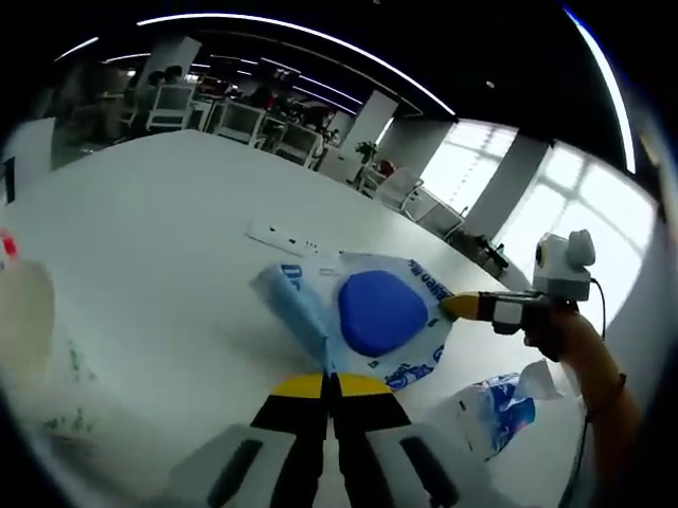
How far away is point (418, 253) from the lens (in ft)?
1.617

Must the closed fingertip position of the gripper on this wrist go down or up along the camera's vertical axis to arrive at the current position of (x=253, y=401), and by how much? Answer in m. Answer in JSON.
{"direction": "down", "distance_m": 0.023}

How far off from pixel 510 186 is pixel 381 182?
173.5 cm

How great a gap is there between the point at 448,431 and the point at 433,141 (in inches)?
194.41

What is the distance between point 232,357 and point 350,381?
2.81 inches

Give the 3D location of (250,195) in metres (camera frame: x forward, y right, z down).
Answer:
(0.300, -0.125, -0.108)

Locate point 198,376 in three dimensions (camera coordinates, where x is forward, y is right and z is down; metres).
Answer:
(0.095, -0.074, 0.059)

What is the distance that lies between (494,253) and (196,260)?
7.695 ft

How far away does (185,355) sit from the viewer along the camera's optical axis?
9.9 centimetres

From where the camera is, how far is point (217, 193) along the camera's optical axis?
0.259 meters

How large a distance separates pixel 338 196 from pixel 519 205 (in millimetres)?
2649

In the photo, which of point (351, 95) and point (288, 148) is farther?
point (351, 95)

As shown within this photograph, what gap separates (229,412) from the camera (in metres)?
0.089

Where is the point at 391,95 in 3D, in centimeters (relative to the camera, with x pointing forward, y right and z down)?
(398.6, 134.0, -409.4)

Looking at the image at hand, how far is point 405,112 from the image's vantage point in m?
4.470

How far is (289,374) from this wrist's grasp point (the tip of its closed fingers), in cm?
3.0

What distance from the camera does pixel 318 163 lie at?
2.708 meters

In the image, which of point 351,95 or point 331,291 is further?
point 351,95

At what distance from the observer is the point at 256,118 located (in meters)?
1.846

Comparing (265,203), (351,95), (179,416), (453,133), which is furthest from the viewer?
(351,95)

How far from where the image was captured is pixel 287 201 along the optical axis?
1.133ft

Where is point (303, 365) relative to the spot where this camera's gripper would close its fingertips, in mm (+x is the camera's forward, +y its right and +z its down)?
(11, -18, 13)

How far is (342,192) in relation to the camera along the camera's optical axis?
598 mm

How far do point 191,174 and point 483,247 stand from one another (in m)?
2.404

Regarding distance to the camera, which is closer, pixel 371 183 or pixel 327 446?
pixel 327 446

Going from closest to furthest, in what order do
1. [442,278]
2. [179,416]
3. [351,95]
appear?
[179,416]
[442,278]
[351,95]

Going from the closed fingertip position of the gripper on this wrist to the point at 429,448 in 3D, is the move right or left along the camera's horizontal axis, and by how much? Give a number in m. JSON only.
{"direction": "right", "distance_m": 0.031}
